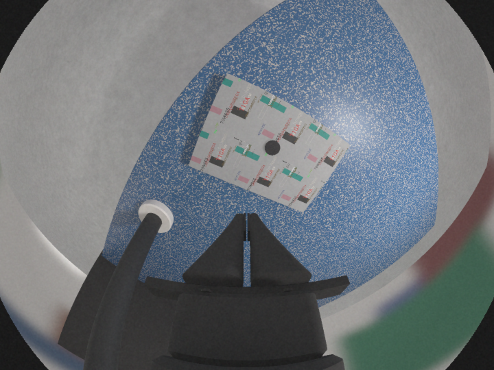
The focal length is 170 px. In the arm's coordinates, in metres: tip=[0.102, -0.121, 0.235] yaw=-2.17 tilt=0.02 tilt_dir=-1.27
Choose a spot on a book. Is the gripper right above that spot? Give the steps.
Book: pixel (248, 136)
Spot straight below the gripper: (244, 146)
Gap right in the image ~ 0.005 m
Gap up in the image ~ 0.018 m
Image right, in the arm's axes = (cos(yaw), sin(yaw)) = (cos(-2.17), sin(-2.17)) = (-0.564, -0.826)
Image up, in the arm's axes = (-sin(yaw), cos(yaw)) = (0.826, -0.564)
Move = gap right * image right + gap up * image up = 0.005 * (-0.564, -0.826) + 0.018 * (0.826, -0.564) = (0.012, -0.014) m
Goal = tip + move = (0.102, -0.121) + (0.012, -0.014) = (0.114, -0.135) m
Distance to move = sqrt(0.012**2 + (-0.014)**2) = 0.018 m
Lined up (within 0.02 m)? 0.018 < 0.02, so yes
